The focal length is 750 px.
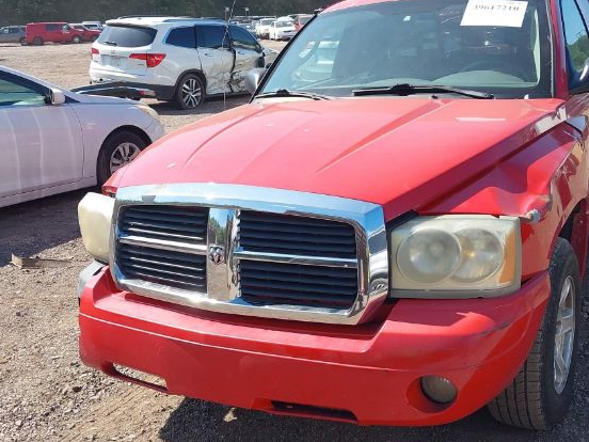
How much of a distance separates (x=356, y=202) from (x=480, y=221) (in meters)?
0.42

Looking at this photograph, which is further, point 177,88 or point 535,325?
point 177,88

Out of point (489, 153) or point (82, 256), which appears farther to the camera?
point (82, 256)

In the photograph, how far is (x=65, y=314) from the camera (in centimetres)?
472

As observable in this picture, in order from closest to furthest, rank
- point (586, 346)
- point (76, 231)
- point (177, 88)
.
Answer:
1. point (586, 346)
2. point (76, 231)
3. point (177, 88)

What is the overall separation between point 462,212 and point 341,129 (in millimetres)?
726

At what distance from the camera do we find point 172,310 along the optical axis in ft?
9.29

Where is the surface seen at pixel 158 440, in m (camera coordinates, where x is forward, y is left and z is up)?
(3.27, 0.59, -0.95)

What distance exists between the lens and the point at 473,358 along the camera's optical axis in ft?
7.90

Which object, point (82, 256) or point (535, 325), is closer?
point (535, 325)

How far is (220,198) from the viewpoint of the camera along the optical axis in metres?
2.67

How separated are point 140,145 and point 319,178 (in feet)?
18.7

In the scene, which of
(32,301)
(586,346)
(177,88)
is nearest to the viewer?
(586,346)

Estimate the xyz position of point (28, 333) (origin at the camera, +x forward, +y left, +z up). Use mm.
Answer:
(4449, 1576, -666)

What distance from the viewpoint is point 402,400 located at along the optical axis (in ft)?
8.06

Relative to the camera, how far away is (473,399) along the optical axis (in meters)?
2.49

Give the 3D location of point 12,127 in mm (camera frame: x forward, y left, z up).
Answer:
(6711, 2524, 836)

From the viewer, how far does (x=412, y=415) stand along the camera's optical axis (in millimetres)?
2490

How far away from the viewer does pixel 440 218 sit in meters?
2.55

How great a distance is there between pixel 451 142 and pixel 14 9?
77.4 m

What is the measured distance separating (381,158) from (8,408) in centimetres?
220

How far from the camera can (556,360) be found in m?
3.15

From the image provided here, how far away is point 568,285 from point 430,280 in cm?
92
